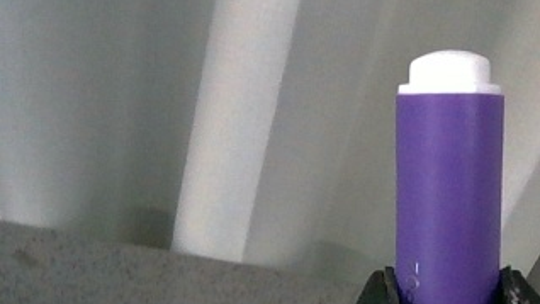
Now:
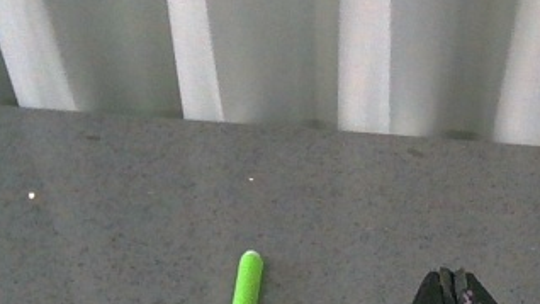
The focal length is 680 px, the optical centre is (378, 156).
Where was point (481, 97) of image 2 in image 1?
[155, 181]
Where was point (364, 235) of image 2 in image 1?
out of view
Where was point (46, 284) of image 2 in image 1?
out of view
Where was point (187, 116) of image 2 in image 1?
out of view
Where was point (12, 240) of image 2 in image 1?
out of view
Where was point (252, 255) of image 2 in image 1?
out of view
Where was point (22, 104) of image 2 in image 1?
out of view
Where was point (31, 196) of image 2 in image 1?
out of view
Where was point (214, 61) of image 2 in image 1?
out of view
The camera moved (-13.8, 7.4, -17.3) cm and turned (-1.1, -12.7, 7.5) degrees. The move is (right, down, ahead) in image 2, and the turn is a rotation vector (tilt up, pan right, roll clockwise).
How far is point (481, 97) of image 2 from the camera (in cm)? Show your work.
Match in image 1: (155, 181)
Lens distortion: small
With the camera's turn undone = (155, 181) rotated by (1.1, 12.7, -7.5) degrees = (317, 185)
Shift in x = 317 - 481 = -164 px
Pixels from centre = 317 - 378 = -61 px
Depth = (focal length * move right - pixels from centre * move ahead) / shift = (680 * (-13.8) - (-61) * (-17.3)) / (-164) = (-9384 - 1055.3) / (-164) = -10439.3 / (-164) = 63.7 cm
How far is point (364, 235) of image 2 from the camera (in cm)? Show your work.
Match in image 1: out of view, so can't triangulate
Depth by eye ~ 50.2 cm
